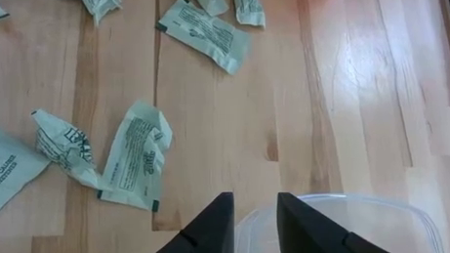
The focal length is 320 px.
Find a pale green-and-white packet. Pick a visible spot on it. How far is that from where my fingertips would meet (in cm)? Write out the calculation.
Where the fingertips would meet: at (263, 210), depth ≈ 10.9 cm
Pale green-and-white packet: at (133, 171), depth ≈ 17.3 cm
Forward = object depth - fingertip depth = 17.3 - 10.9 = 6.4 cm
Right of the fingertips ≈ -6.4 cm
Down from the fingertips ≈ -1.0 cm
Total distance = sqrt(forward^2 + right^2 + down^2) = sqrt(6.4^2 + (-6.4)^2 + (-1.0)^2) = 9.1 cm
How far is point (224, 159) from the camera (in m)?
0.204
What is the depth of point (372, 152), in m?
0.265
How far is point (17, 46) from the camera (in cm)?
16.7
